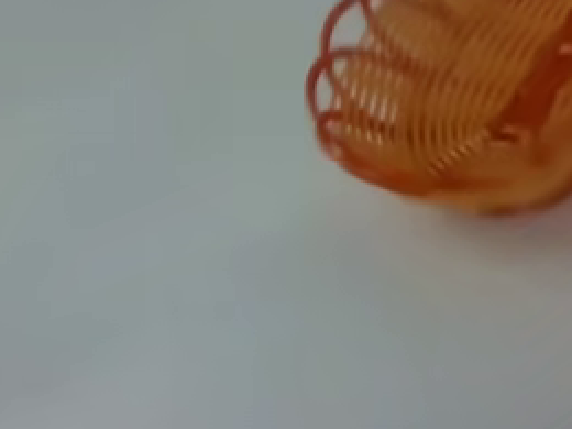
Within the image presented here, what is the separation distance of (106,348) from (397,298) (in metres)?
0.105

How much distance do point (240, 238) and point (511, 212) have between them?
9.8cm

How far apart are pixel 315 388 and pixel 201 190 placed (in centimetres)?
10.9

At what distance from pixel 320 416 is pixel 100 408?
3.16 inches

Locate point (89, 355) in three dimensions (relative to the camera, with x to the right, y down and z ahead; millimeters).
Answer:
(-69, 49, 471)

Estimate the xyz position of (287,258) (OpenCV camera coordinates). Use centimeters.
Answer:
(0.0, 1.5, 46.8)

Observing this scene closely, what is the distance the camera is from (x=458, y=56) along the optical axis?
0.480 m

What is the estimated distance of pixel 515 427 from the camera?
39.5 cm

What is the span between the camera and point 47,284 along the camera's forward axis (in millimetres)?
502

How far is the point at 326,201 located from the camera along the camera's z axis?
0.480 m

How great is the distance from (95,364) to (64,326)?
2.4 cm

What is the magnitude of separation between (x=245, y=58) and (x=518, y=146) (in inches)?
5.91

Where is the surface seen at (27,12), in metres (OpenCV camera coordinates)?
(-0.124, -0.097, 0.629)

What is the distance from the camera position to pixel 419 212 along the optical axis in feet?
1.514

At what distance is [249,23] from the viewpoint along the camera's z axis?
56.2 centimetres

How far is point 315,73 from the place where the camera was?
51.7cm

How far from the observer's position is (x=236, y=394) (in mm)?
437

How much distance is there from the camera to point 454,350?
42.0 centimetres
